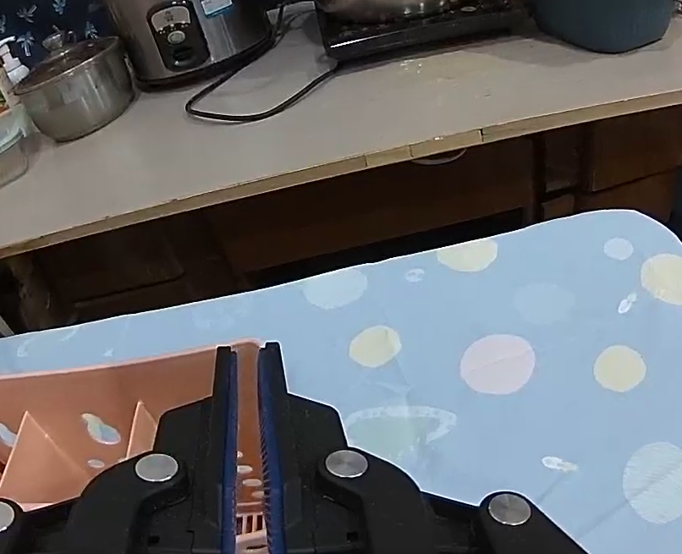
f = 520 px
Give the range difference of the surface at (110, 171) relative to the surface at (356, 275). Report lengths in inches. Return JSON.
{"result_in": 6.7}

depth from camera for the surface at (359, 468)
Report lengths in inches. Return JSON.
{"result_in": 3.1}

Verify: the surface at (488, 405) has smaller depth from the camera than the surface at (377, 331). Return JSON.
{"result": true}

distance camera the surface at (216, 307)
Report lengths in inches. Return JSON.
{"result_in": 16.6}

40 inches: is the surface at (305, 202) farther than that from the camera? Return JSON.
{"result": false}

